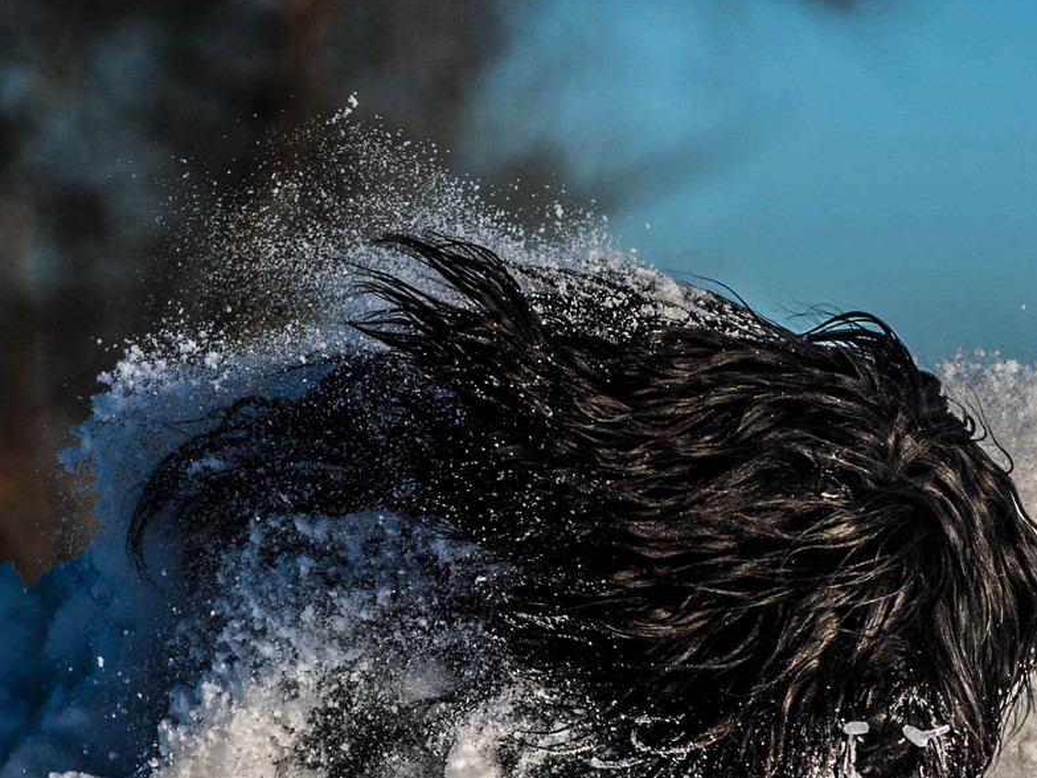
Looking at this photo, what's the depth of the black shaggy dog at x=665, y=570? A rough figure will do.
=> 1.5 meters
Estimate depth: point x=826, y=541. A rough figure will do.
=> 1.5 meters
How far back from the lens is point x=545, y=729? A rough figure will do.
=> 1.6 meters
What's the camera depth reading for point x=855, y=446? A rough figure will do.
=> 1.6 meters
How much distance separates the camera from point x=348, y=625? A rough figure will do.
=> 1.6 meters
